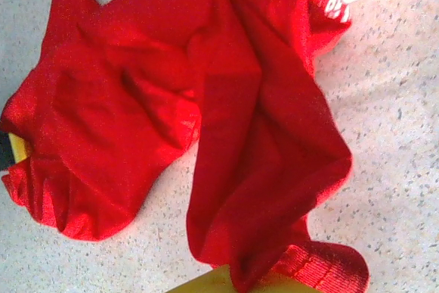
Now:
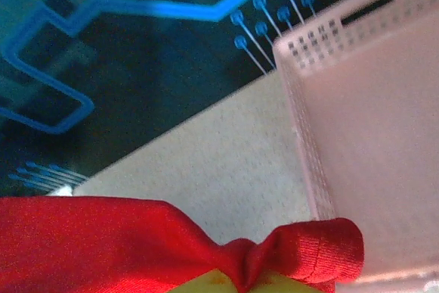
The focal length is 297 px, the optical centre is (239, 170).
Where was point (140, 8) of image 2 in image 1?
out of view
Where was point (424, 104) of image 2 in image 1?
out of view
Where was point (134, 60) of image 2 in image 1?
out of view
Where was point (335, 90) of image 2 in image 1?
out of view
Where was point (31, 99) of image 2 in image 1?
out of view
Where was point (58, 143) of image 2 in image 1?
out of view
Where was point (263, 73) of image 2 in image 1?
out of view
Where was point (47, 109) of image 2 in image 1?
out of view
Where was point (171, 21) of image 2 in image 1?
out of view
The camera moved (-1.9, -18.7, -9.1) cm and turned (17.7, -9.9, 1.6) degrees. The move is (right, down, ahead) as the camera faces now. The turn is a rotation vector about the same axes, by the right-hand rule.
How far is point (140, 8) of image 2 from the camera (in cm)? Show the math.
In image 1: out of view, so can't triangulate
Depth by eye ≈ 37.6 cm
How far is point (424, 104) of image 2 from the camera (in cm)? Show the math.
In image 1: out of view, so can't triangulate
Depth by eye ≈ 35.9 cm
